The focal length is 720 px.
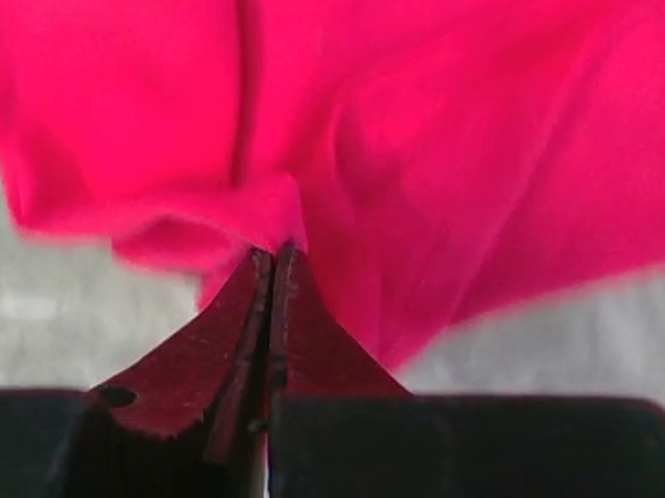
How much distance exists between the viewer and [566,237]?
198 mm

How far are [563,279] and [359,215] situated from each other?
0.198 ft

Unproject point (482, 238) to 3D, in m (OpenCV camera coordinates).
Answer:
(0.040, -0.003, 0.195)

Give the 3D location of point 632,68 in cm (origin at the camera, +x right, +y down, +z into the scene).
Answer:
(7.3, -4.4, 17.5)

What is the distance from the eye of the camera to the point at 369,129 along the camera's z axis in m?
0.18

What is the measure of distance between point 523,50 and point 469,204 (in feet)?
0.14

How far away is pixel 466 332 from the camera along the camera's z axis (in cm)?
22.4

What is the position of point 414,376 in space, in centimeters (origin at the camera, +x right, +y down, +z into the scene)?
(2.6, 4.0, 23.4)

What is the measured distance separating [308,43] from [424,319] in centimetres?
8.3

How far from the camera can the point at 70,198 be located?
0.20 metres

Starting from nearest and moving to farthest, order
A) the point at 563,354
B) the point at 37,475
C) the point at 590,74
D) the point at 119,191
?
the point at 37,475
the point at 590,74
the point at 119,191
the point at 563,354

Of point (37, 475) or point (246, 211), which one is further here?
point (246, 211)

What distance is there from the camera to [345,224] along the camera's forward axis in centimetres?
19.2

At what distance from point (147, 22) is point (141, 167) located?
0.128ft

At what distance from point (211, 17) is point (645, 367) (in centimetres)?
16.3

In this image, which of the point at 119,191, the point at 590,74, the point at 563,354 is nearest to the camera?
the point at 590,74

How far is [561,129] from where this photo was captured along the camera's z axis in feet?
0.60

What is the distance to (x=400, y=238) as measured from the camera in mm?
195

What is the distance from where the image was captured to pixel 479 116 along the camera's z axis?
0.18m

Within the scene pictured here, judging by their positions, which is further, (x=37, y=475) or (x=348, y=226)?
(x=348, y=226)

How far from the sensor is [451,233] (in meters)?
0.19

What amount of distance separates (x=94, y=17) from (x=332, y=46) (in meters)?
0.06

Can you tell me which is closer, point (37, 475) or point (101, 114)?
point (37, 475)
